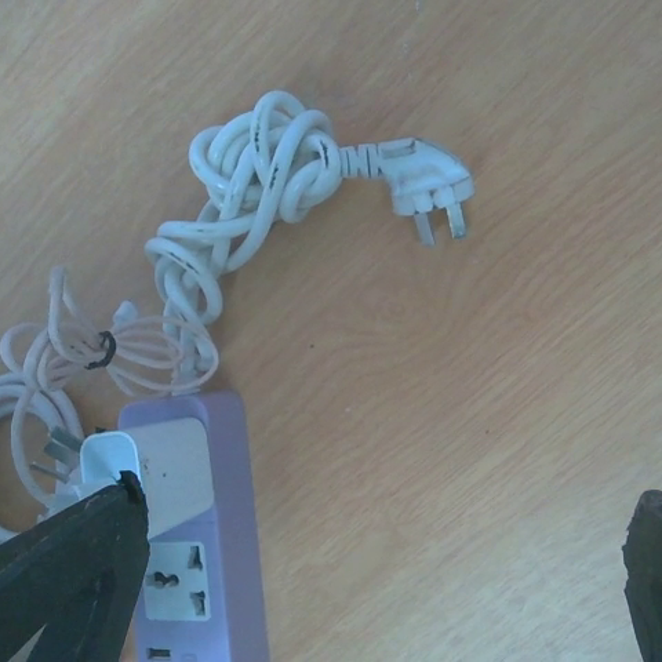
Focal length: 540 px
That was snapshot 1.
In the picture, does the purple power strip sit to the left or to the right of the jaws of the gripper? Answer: Left
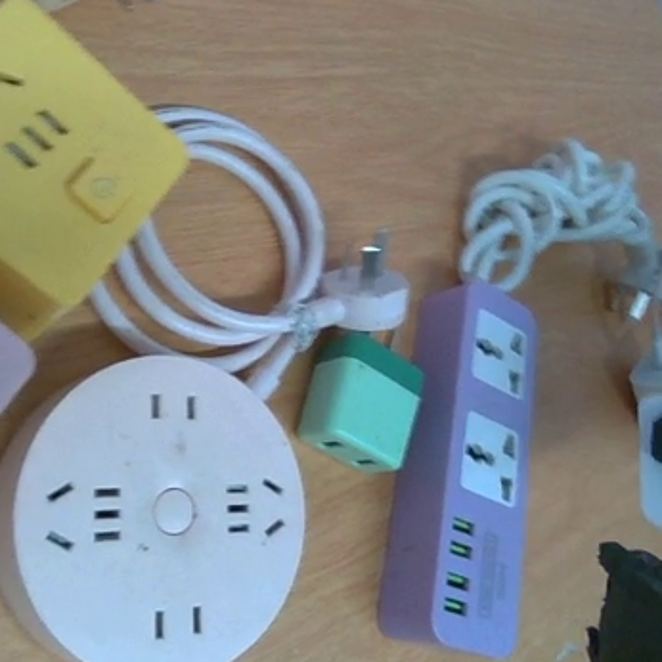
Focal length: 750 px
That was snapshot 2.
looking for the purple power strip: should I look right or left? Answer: Right
